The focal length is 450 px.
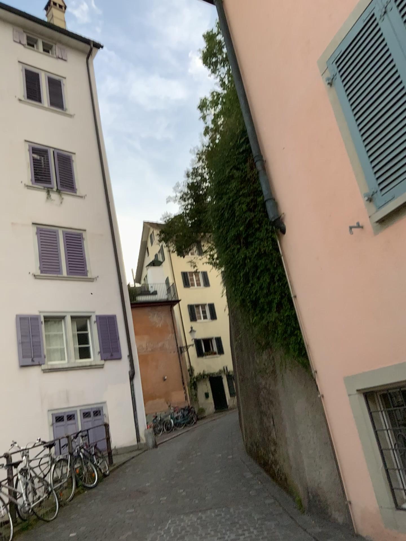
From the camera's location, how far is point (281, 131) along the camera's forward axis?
15.4ft

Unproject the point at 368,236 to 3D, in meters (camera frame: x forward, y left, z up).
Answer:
(3.58, -1.29, 0.26)

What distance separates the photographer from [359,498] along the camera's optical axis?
12.9ft

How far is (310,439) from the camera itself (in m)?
4.65

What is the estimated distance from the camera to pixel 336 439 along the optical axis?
4199 mm

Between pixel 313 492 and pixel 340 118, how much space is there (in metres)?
3.62

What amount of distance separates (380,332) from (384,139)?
4.77ft

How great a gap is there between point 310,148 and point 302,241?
0.89 metres

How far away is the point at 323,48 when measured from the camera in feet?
13.0

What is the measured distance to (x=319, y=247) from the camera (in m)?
4.22

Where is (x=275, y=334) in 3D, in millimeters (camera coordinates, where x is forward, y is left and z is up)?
(4930, -773, -705)

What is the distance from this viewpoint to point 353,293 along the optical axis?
3.80 m

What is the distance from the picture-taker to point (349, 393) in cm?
394

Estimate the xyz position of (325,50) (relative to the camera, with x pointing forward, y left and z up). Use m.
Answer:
(3.92, -1.05, 1.89)

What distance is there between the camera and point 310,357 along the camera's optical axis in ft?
14.9
